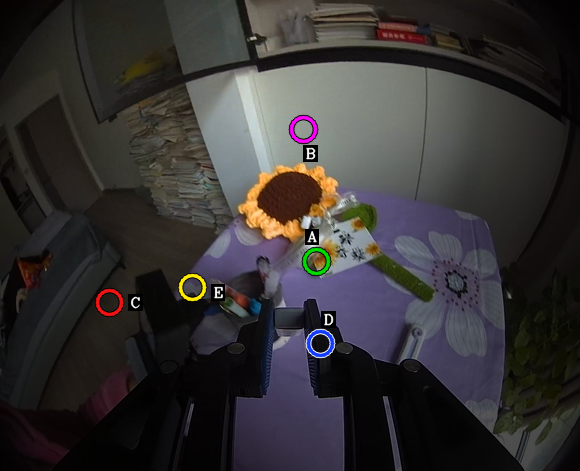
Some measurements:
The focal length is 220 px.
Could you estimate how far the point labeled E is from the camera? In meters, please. approx. 0.389 meters
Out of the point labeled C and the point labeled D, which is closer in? the point labeled D
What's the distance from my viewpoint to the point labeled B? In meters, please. approx. 0.649 meters
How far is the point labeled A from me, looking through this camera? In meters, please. approx. 0.351 meters
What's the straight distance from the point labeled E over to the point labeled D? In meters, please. approx. 0.364 meters
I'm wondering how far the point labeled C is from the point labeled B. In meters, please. approx. 1.460 meters
